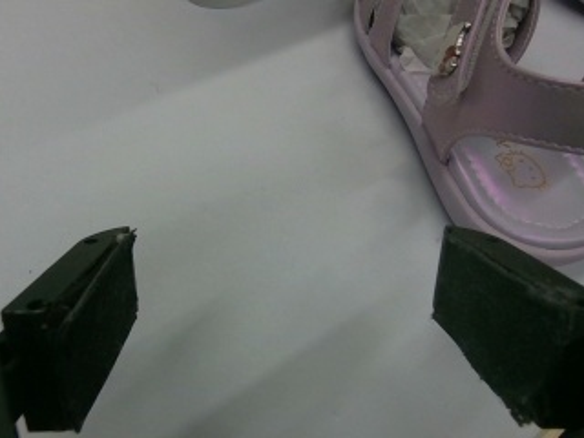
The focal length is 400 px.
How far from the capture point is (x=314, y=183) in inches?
6.10

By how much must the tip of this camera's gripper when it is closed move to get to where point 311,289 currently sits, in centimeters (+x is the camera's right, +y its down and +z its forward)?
(0.7, 1.5, 1.7)

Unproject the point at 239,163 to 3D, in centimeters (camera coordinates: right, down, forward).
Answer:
(-2.1, -2.2, 15.7)

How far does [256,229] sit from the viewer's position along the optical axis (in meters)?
0.14

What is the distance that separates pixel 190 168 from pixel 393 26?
10.8cm

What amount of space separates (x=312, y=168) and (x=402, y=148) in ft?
0.13

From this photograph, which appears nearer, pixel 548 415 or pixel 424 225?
pixel 548 415

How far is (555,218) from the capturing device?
0.15 metres

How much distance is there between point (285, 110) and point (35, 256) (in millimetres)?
115

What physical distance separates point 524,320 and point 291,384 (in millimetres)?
65

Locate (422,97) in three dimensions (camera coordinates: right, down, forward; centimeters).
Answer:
(5.3, -5.0, 16.9)

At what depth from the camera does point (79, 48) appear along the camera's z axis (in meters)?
0.19

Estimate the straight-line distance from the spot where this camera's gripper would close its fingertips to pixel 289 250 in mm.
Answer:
24

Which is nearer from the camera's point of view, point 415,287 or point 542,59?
point 415,287

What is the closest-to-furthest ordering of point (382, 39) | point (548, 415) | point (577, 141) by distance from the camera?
point (548, 415) → point (577, 141) → point (382, 39)

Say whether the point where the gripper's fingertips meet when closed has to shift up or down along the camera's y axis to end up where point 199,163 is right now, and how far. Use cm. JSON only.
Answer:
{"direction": "up", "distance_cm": 3.0}

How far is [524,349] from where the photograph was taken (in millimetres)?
72

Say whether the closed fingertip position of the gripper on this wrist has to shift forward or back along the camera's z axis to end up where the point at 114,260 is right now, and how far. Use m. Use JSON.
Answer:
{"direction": "back", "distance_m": 0.037}

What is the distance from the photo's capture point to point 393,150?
169mm

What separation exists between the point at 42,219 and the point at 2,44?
117 mm

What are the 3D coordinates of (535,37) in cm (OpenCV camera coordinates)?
(13.1, -9.8, 22.6)

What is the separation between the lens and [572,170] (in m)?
0.16

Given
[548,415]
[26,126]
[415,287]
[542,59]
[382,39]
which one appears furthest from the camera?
[542,59]

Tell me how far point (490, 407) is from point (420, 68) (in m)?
0.13

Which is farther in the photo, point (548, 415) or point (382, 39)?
point (382, 39)

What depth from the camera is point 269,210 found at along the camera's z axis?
14.6 centimetres

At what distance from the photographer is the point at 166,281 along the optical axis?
126 mm
